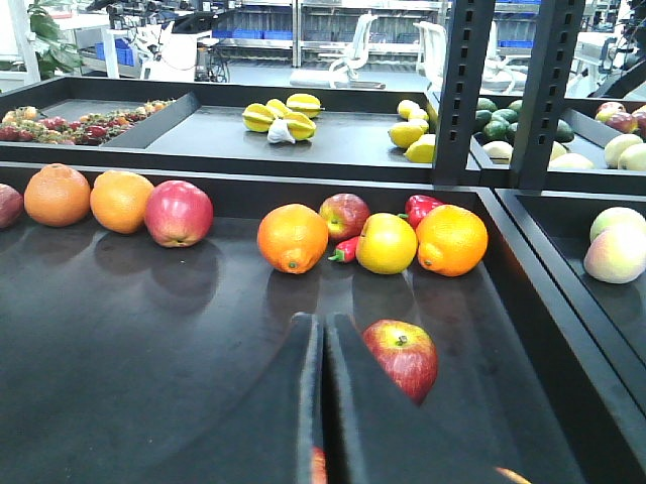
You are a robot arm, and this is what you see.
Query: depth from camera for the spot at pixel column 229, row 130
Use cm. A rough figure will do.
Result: around 134 centimeters
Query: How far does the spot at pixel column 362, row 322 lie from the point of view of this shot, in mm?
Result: around 589 millimeters
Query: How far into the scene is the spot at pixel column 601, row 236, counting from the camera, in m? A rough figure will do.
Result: around 0.67 meters
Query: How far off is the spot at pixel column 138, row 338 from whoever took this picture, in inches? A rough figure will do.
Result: around 22 inches
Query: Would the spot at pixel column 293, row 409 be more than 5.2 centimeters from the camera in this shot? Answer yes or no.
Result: yes
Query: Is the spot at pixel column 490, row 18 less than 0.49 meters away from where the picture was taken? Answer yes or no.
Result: no
